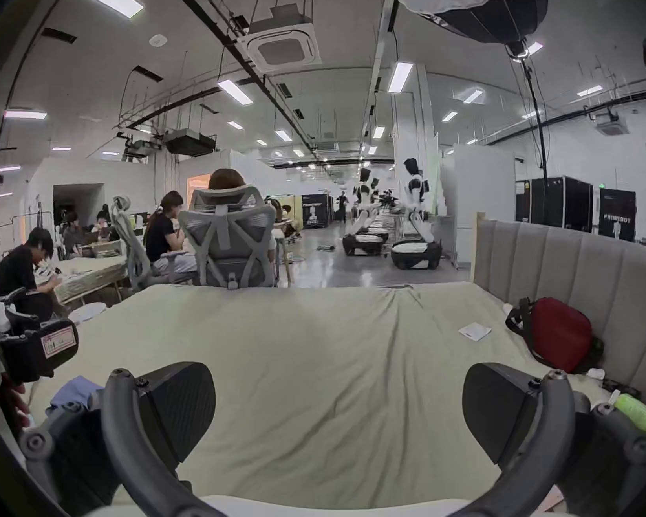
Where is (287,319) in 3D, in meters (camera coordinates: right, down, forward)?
(-0.136, 0.231, 0.823)

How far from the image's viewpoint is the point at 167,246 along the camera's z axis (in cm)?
158.9

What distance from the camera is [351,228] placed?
3.959m

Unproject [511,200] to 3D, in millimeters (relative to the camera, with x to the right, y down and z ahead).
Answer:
(2677, -828, 2364)

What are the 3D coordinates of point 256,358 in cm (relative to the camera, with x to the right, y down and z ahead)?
(-19.4, 28.8, 58.8)

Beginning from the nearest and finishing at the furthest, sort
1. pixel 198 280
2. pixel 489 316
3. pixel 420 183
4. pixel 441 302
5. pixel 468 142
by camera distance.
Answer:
1. pixel 489 316
2. pixel 441 302
3. pixel 198 280
4. pixel 420 183
5. pixel 468 142

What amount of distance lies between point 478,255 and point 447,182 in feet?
8.578

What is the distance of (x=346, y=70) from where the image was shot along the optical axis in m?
4.821

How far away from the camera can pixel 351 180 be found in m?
6.992

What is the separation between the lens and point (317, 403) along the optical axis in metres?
0.425

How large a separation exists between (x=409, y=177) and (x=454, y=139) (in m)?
4.504

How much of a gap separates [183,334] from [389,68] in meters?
6.980

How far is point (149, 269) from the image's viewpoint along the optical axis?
57.62 inches

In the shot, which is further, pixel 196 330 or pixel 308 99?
pixel 308 99

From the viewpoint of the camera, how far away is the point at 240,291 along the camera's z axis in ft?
3.716

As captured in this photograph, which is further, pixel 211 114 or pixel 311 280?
pixel 211 114

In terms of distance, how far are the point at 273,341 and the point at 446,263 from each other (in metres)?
3.116

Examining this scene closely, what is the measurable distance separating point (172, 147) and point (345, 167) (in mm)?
5718

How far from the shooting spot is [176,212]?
164.9 cm

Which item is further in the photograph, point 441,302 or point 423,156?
point 423,156

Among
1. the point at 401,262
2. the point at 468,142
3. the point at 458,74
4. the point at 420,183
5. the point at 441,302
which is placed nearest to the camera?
the point at 441,302

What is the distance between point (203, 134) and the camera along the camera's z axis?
599.7 centimetres

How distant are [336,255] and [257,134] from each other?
5.685 metres
